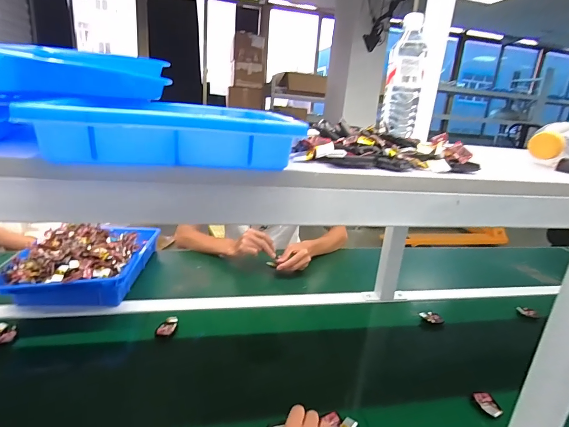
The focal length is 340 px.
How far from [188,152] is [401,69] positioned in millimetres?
468

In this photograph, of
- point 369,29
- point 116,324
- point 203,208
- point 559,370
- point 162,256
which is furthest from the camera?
point 369,29

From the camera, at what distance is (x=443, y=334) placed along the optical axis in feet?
2.614

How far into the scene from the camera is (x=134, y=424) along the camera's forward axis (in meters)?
0.779

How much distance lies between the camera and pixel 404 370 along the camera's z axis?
887 millimetres

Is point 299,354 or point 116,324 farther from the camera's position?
point 299,354

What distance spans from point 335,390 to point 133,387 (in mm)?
559

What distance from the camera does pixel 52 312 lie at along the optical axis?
0.710 meters

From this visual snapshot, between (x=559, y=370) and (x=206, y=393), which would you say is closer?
(x=559, y=370)

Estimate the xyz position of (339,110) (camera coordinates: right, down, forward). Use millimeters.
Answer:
(424, -792, 2575)

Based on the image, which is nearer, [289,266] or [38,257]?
[38,257]

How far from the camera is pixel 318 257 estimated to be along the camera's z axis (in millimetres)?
1130

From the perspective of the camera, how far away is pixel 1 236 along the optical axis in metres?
0.935

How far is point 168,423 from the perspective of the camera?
2.641ft

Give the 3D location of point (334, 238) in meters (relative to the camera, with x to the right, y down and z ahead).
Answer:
(0.164, 0.082, 1.104)

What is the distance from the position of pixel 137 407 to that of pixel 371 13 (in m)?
2.443

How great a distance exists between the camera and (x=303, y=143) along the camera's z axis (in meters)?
0.374

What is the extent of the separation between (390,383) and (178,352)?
0.570m

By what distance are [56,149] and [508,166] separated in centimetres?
64.6

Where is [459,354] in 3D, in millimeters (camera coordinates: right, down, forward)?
(407, 327, 784)

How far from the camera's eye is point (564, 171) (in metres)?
0.458

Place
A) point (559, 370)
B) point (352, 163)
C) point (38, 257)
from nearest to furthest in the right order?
point (352, 163) → point (559, 370) → point (38, 257)

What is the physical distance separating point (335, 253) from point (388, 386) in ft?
1.324
